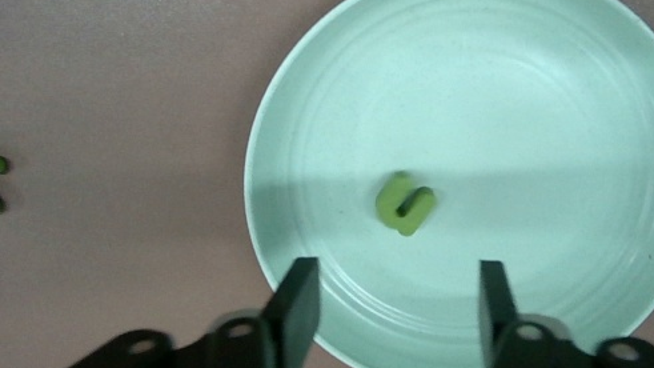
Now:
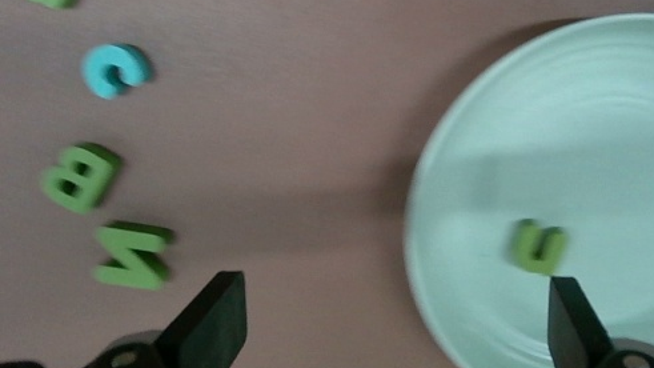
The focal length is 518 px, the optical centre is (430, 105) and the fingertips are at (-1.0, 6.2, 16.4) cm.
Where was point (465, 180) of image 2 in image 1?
[317, 127]
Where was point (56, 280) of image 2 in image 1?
out of view
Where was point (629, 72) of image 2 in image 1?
[500, 28]
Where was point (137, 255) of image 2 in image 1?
out of view
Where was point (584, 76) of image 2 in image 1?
[452, 27]
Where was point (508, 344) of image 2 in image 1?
[364, 310]
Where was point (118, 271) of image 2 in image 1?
out of view
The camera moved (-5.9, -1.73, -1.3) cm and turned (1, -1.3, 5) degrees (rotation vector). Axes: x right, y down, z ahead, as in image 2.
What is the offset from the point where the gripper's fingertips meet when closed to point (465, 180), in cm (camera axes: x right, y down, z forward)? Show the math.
Match in image 1: (317, 127)
Lens distortion: small
With the camera's turn undone = (317, 127) rotated by (-1, 1.3, -5) degrees = (332, 145)
Shift in x = 332 − 465 = -133 px
Pixels from centre = 332 − 430 = -98 px
Depth = (focal length × move right − pixels from centre × move ahead) ÷ shift = (518 × (-5.9) − (-98) × (-1.3)) ÷ (-133) = (-3056.2 − 127.4) ÷ (-133) = -3183.6 ÷ (-133) = 23.9 cm
Right of the camera = (x − centre x) × depth ÷ focal length = (465 − 430) × 23.9 ÷ 518 = 1.6 cm
Down from the camera = (y − centre y) × depth ÷ focal length = (180 − 105) × 23.9 ÷ 518 = 3.5 cm
From the fingertips = (right, down, depth) − fingertips = (1.6, 3.5, 23.9) − (-1.0, 6.2, 16.4) = (2.6, -2.7, 7.5) cm
Between the fingers? no
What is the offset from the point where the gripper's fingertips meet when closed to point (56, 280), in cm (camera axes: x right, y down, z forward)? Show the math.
Match in image 1: out of view, so can't triangulate
Depth by eye ≈ 25.7 cm
Right of the camera ≈ -18.8 cm
Down from the camera ≈ 8.8 cm
From the fingertips = (right, down, depth) − fingertips = (-18.8, 8.8, 25.7) − (-1.0, 6.2, 16.4) = (-17.8, 2.6, 9.3) cm
Between the fingers? no
